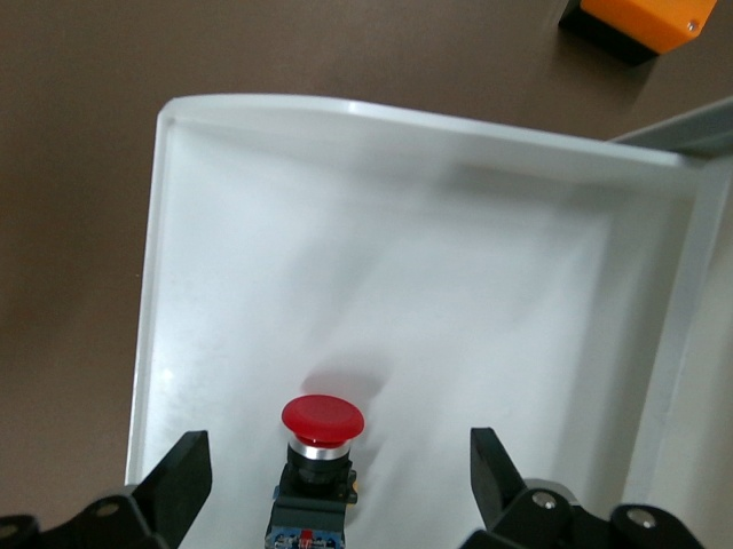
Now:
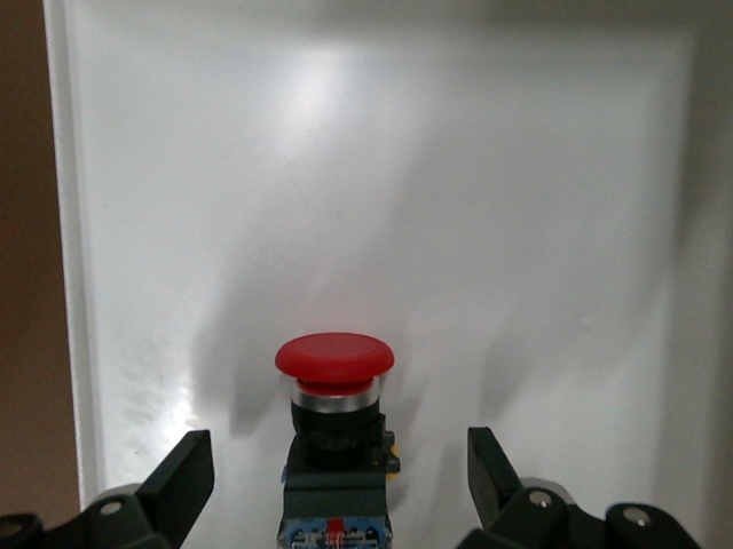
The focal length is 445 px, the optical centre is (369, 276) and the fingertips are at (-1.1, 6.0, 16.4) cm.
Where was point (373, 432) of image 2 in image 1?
[342, 474]
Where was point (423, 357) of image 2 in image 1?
[385, 421]
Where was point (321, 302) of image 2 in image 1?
[318, 372]
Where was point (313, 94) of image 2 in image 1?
[337, 223]
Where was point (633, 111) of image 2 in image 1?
[564, 258]
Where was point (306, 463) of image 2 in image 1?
[292, 489]
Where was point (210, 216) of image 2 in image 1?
[247, 300]
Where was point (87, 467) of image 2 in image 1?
[132, 464]
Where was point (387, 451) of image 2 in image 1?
[350, 486]
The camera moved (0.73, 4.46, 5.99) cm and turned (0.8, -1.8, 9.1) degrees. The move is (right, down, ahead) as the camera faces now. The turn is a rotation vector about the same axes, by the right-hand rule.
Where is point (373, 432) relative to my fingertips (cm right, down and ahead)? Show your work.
Match in image 1: (342, 474)
Lens distortion: small
Corrected for the turn = (342, 474) rotated by (-0.8, 1.8, -9.1) degrees = (388, 482)
Shift in y = 482 - 432 = 50 px
Pixels from centre = 482 - 276 = 206 px
Depth = (focal length * move down - pixels from centre * move ahead) / shift = (445 * 4.46 - 206 * 5.99) / 50 = (1984.7 - 1233.94) / 50 = 750.76 / 50 = 15.0 cm
Right of the camera = (x - centre x) * depth / focal length = (373 - 369) * 15.0 / 445 = 0.1 cm
Down from the camera = (y - centre y) * depth / focal length = (432 - 276) * 15.0 / 445 = 5.3 cm
Offset = (right, down, depth) - fingertips = (0.1, 5.3, 15.0) - (-1.1, 6.0, 16.4) = (1.2, -0.7, -1.4) cm
Is that point where the fingertips would close? yes
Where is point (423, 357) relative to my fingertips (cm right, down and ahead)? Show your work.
Match in image 1: (385, 421)
Lens distortion: small
Corrected for the turn = (385, 421) rotated by (-0.8, 1.8, -9.1) degrees = (422, 423)
Shift in y = 423 - 357 = 66 px
Pixels from centre = 423 - 276 = 147 px
Depth = (focal length * move down - pixels from centre * move ahead) / shift = (445 * 4.46 - 147 * 5.99) / 66 = (1984.7 - 880.53) / 66 = 1104.17 / 66 = 16.7 cm
Right of the camera = (x - centre x) * depth / focal length = (423 - 369) * 16.7 / 445 = 2.0 cm
Down from the camera = (y - centre y) * depth / focal length = (357 - 276) * 16.7 / 445 = 3.0 cm
Offset = (right, down, depth) - fingertips = (2.0, 3.0, 16.7) - (-1.1, 6.0, 16.4) = (3.1, -3.0, 0.3) cm
Is that point where the fingertips would close? no
